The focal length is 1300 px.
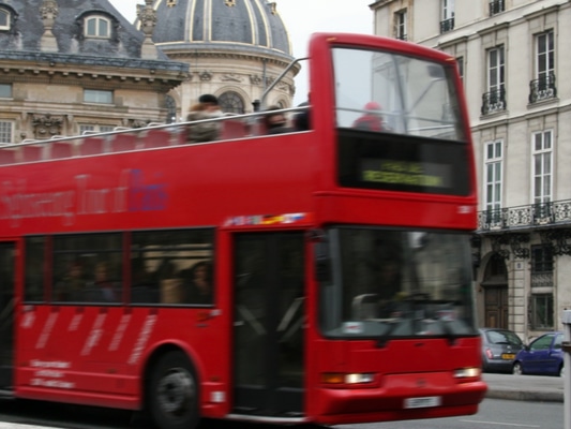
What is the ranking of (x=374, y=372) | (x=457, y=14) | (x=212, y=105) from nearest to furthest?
(x=374, y=372)
(x=212, y=105)
(x=457, y=14)

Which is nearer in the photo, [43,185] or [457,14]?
[43,185]

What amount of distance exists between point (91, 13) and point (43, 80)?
4.65m

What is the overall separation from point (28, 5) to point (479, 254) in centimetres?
2387

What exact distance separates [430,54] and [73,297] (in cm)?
515

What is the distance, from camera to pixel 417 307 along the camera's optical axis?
42.6 feet

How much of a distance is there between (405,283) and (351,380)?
113 cm

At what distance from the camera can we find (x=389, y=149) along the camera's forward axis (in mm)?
13137

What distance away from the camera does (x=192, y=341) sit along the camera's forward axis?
1381cm

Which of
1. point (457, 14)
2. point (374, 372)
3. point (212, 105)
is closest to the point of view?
point (374, 372)

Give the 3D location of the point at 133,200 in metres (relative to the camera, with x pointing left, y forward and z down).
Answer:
(1.75, 14.89, -0.17)

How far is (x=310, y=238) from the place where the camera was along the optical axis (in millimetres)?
12692

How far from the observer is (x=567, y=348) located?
1026cm

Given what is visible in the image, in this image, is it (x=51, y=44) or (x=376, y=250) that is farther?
(x=51, y=44)

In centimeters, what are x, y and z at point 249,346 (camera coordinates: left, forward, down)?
(37, 1327, 135)

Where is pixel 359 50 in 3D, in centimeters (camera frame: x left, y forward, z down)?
(-76, 1339, -168)

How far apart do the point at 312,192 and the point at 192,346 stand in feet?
7.57

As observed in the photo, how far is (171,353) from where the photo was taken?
14.2 meters

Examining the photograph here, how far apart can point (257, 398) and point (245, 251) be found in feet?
4.96

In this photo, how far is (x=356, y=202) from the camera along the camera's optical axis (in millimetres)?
12736

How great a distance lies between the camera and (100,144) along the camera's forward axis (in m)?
15.7

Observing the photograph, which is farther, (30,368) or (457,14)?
(457,14)

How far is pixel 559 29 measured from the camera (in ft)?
148
